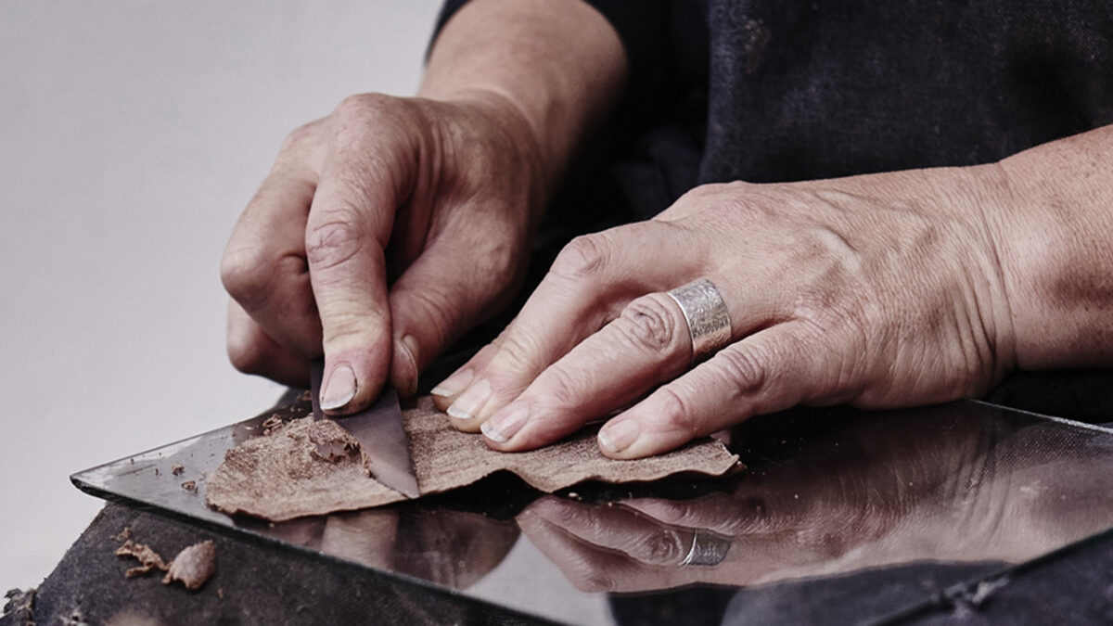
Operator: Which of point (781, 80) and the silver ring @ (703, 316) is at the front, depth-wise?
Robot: the silver ring @ (703, 316)
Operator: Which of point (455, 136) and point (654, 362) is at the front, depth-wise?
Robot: point (654, 362)
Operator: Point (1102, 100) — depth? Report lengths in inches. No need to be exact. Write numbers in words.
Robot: eighteen inches
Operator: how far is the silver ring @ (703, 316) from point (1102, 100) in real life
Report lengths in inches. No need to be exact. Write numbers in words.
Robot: six inches
